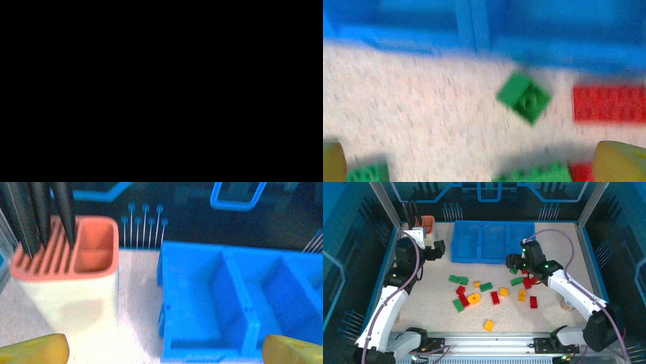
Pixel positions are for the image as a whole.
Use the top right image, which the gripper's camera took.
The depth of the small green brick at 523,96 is 0.249 m.
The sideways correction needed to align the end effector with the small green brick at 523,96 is 0.049 m right.
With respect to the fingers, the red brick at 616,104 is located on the right.
